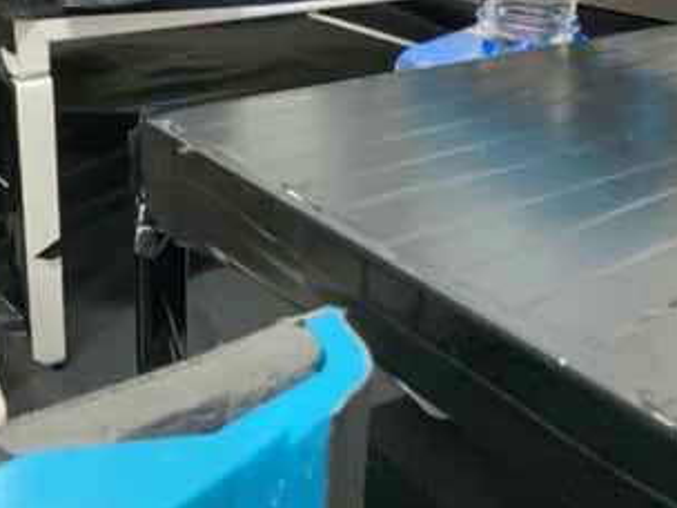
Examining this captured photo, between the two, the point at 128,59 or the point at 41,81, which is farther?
the point at 128,59

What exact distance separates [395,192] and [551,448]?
76 millimetres

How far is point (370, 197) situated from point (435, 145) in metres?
0.041

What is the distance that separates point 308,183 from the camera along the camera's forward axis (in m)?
0.225

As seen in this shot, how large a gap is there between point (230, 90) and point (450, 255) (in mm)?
592

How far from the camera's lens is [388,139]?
257mm

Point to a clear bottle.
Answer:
[526, 21]

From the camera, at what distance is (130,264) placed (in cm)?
50.3

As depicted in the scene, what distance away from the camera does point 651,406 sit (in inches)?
6.08

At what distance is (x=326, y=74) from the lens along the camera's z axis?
2.686 feet

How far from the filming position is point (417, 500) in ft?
1.184

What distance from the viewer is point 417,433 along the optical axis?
399mm

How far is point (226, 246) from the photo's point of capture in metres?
0.239

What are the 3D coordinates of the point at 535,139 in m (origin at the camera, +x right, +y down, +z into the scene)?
(0.052, -0.031, 0.265)

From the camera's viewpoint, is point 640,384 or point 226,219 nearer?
point 640,384

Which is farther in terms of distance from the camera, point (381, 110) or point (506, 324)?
point (381, 110)

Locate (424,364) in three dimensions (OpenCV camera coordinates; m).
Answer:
(0.016, 0.021, 0.189)

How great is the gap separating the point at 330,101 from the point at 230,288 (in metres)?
0.209
